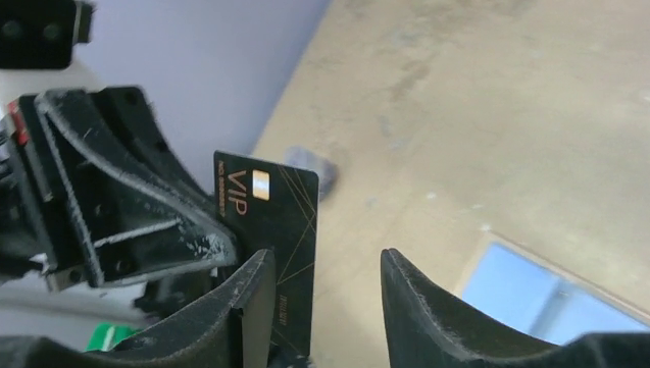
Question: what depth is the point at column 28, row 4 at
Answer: 21.6cm or so.

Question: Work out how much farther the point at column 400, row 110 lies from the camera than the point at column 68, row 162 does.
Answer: About 28.5cm further away.

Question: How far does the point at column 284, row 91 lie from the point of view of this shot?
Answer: 74.9cm from the camera.

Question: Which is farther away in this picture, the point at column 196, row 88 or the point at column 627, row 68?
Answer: The farther one is the point at column 196, row 88.

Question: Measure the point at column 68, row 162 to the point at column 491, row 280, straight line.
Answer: I get 29.6cm.

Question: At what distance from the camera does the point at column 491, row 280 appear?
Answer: Approximately 34.1cm.

